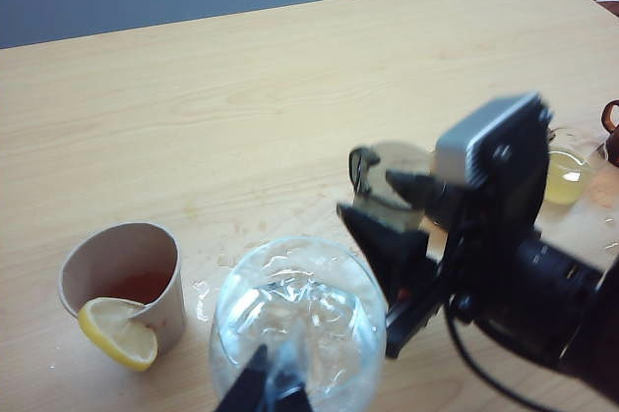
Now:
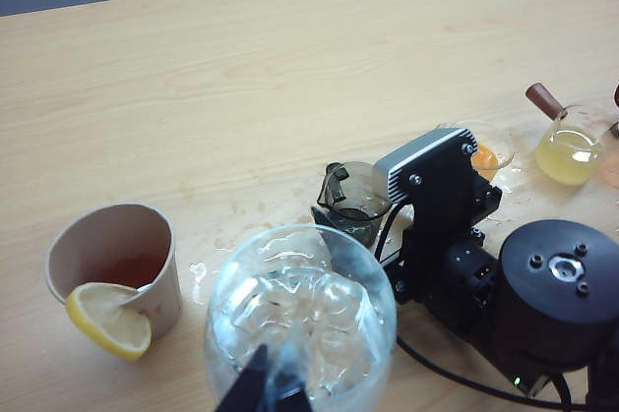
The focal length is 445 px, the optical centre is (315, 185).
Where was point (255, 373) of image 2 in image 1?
on the gripper
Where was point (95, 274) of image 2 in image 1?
[105, 290]
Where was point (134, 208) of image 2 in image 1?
[142, 227]
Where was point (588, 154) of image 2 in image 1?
[577, 174]
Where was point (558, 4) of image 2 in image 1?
[547, 31]
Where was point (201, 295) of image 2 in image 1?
[204, 311]
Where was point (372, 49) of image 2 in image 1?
[368, 75]
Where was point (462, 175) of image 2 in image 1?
moved
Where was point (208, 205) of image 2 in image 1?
[211, 224]
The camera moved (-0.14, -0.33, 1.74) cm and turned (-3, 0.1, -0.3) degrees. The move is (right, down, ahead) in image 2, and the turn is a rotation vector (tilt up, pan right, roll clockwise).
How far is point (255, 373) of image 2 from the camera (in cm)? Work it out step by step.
Same point in image 1: it moves with the camera, so can't triangulate
Estimated depth ≈ 8.6 cm
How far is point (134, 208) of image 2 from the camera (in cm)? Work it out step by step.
Same point in image 1: (142, 227)
Lens distortion: small
Corrected for the turn = (142, 227) rotated by (3, -0.1, 0.3) degrees = (142, 203)
Parallax in x = 142 - 134 = 8 px, too small to triangulate
Estimated depth ≈ 30.1 cm
